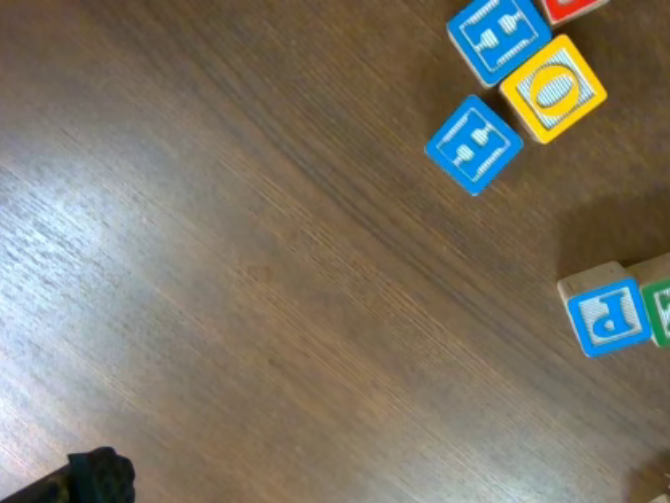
Is the blue-faced wooden letter cube at (473, 147) too wide for a 0.73 in grip? True or false?
True
What is the camera-frame offset (left/right, up/down, forward/back) of the blue-faced wooden letter cube at (473, 147) relative to the yellow cube at (555, 90)? Measure in inches.
1.2 in left, 0.8 in down, 0.4 in forward
Is the yellow cube at (555, 90) too broad to fit between fingers with a 0.73 in opening? True or false?
True
